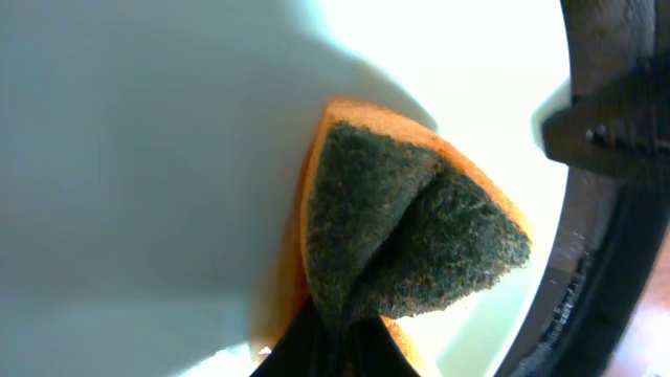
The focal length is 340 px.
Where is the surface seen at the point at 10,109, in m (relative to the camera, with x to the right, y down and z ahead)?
(-0.058, -0.014, 0.059)

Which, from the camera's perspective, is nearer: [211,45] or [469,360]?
[211,45]

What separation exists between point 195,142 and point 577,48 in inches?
6.54

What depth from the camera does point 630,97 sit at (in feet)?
0.317

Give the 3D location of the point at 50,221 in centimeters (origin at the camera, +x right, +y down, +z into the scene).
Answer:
(-5.6, 0.6, 6.6)

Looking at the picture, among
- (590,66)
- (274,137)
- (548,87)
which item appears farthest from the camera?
(590,66)

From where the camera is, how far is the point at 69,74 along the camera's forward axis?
6.3 centimetres

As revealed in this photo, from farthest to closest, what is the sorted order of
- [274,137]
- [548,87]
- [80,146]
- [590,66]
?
[590,66], [548,87], [274,137], [80,146]

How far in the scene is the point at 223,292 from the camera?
8.8 centimetres

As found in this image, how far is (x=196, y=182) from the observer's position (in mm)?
79

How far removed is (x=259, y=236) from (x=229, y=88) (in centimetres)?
3.8

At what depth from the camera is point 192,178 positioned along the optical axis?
3.07 inches

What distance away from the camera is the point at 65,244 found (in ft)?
0.222

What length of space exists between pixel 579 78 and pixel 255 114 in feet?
0.505

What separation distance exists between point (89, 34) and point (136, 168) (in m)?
0.026

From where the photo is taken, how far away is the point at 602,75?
0.165m

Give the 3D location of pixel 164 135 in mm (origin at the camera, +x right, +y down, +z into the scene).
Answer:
(-37, -12, 73)

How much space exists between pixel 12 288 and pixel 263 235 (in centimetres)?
5.0

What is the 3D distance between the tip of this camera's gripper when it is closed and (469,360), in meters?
0.076

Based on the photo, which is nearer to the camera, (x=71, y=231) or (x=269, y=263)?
(x=71, y=231)

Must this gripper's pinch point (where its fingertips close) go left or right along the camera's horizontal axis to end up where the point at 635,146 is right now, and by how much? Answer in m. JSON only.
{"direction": "right", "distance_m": 0.089}

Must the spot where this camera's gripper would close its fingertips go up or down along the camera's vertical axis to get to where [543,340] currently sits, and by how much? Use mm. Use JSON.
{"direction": "down", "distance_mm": 53}

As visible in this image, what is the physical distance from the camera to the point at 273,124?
8.5 centimetres

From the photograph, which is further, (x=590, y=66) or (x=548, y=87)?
(x=590, y=66)

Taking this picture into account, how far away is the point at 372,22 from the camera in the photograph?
0.293 feet

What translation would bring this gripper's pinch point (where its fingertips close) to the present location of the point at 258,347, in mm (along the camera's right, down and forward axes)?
(-22, 11, 1)
